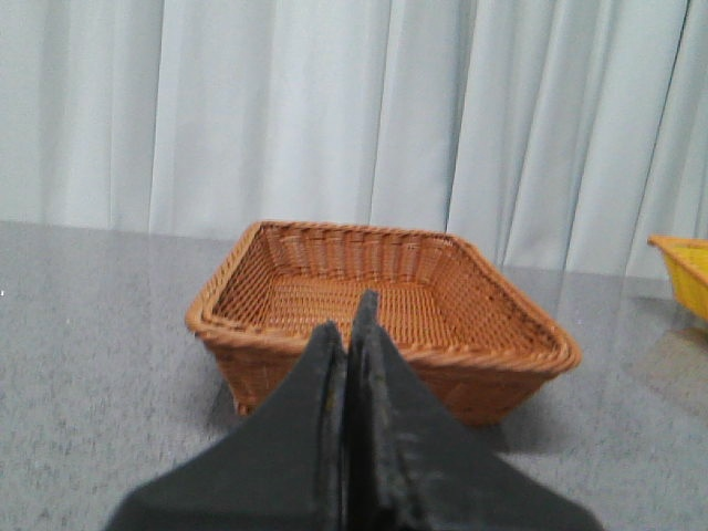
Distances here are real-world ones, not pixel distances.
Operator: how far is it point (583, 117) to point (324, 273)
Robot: 459mm
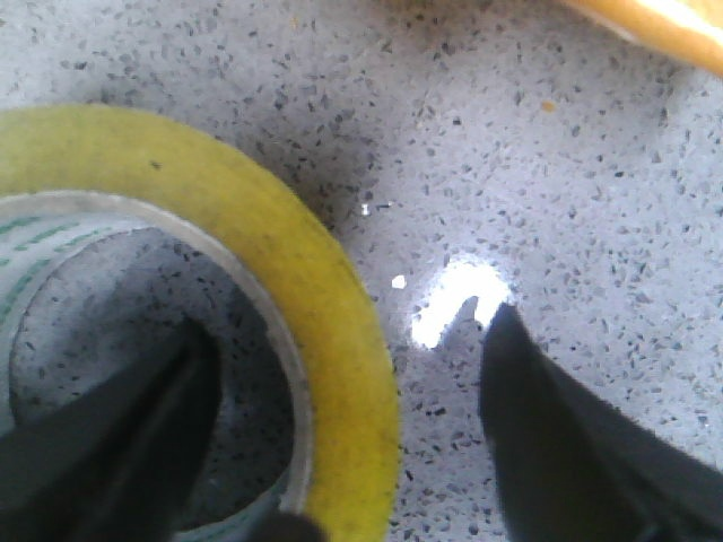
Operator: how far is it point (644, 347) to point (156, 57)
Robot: 145mm
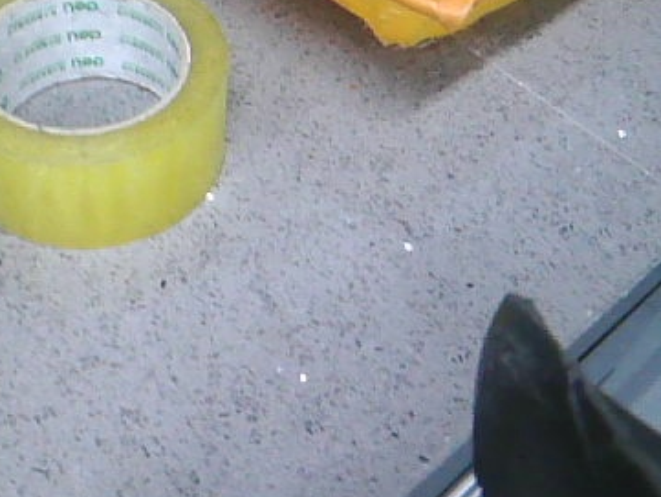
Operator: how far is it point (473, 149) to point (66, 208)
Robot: 173mm
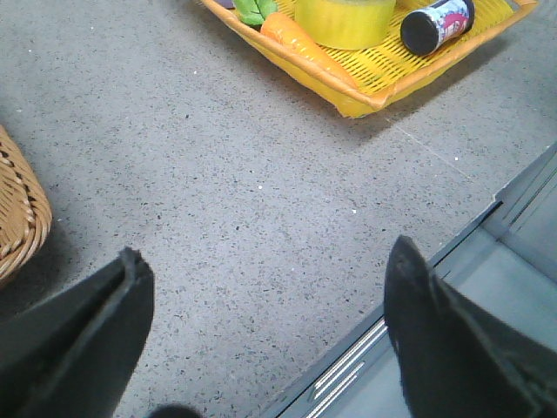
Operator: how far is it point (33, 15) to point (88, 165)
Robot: 268mm
